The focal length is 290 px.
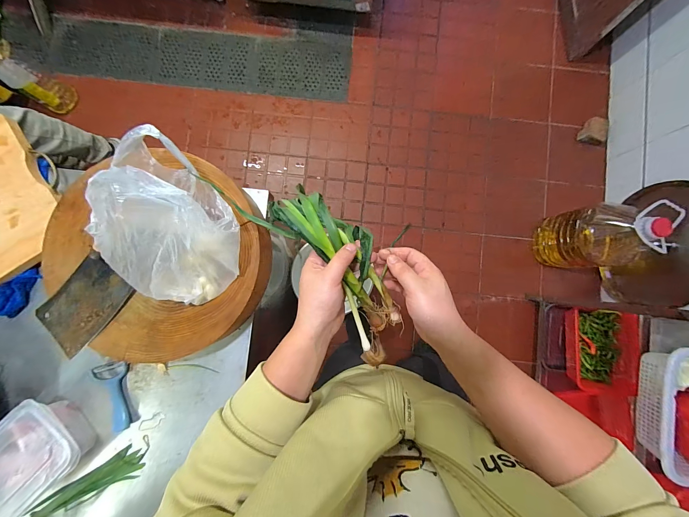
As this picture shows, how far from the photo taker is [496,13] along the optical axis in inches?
62.50

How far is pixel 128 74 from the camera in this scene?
5.161 feet

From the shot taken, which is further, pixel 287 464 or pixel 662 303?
pixel 662 303

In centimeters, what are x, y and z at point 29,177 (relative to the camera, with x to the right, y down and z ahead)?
(-66.3, -17.1, 61.5)

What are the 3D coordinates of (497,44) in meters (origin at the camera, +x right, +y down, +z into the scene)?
(0.819, -1.142, 1.563)

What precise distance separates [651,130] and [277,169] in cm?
170.7

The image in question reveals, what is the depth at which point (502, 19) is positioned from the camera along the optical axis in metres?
1.580

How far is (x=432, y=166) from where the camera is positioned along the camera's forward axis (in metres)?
1.476

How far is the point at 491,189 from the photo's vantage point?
149.4 centimetres

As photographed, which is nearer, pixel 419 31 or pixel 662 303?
pixel 662 303

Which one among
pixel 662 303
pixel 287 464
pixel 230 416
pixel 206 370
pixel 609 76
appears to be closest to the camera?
pixel 287 464

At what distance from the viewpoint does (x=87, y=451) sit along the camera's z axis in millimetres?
580

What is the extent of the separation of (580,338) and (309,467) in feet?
4.957

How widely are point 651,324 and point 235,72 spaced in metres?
2.050

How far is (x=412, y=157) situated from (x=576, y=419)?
1.365 metres

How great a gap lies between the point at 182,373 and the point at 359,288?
0.461m

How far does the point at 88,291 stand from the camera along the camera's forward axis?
526 mm

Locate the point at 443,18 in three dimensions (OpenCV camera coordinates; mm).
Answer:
(529, -1284, 1567)

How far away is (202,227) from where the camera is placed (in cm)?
43.9

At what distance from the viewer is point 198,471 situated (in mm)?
301

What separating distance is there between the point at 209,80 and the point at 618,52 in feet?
6.830

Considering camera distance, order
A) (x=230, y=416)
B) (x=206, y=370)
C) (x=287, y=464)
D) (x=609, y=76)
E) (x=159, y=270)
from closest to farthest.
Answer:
(x=287, y=464), (x=230, y=416), (x=159, y=270), (x=206, y=370), (x=609, y=76)
